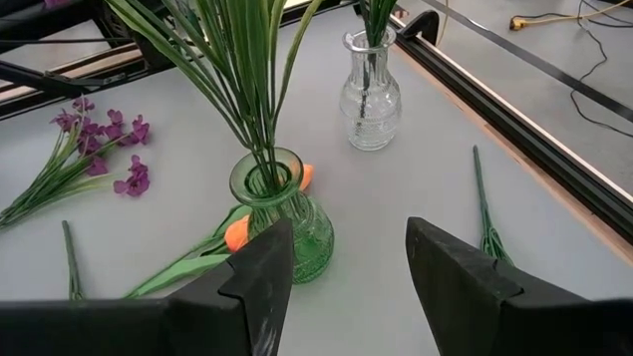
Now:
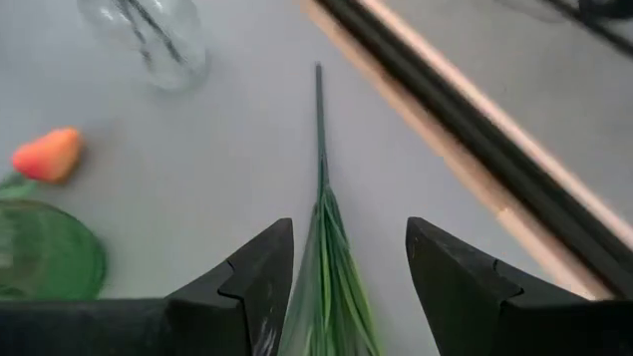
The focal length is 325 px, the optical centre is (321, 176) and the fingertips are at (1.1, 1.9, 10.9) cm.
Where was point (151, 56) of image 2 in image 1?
[361, 125]
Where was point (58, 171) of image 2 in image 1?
[302, 187]
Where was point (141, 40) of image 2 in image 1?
[363, 115]
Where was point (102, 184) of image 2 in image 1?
[324, 202]
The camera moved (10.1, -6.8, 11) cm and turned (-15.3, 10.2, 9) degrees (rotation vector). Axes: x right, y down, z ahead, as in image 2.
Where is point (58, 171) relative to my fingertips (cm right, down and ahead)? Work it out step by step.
Match in image 1: (302, 187)
Lens distortion: small
Corrected for the turn = (302, 187) rotated by (15.3, -10.2, -9) degrees = (236, 106)
Disparity in x = 236 − 58 = 178 px
Pixels from centre = 236 − 321 = -85 px
Depth = (focal length × move right − pixels from centre × move ahead) / disparity = (325 × 10.1 − (-85) × 11) / 178 = (3282.5 − (-935)) / 178 = 4217.5 / 178 = 23.7 cm
Right of the camera ≈ -19.5 cm
Down from the camera ≈ -0.4 cm
Offset = (right, down, depth) − fingertips = (-19.5, -0.4, 23.7) − (1.1, 1.9, 10.9) = (-20.6, -2.3, 12.8) cm
Would the fingertips close on that exact spot? no
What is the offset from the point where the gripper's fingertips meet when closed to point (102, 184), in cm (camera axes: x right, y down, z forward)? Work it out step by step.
Match in image 1: (324, 202)
Lens distortion: small
Corrected for the turn = (324, 202) rotated by (15.3, -10.2, -9) degrees = (262, 118)
Disparity in x = 262 − 102 = 160 px
Pixels from centre = 262 − 321 = -59 px
Depth = (focal length × move right − pixels from centre × move ahead) / disparity = (325 × 10.1 − (-59) × 11) / 160 = (3282.5 − (-649)) / 160 = 3931.5 / 160 = 24.6 cm
Right of the camera ≈ -16.8 cm
Down from the camera ≈ 0.6 cm
Offset = (right, down, depth) − fingertips = (-16.8, 0.6, 24.6) − (1.1, 1.9, 10.9) = (-17.9, -1.3, 13.7) cm
Would the fingertips close on that exact spot? no
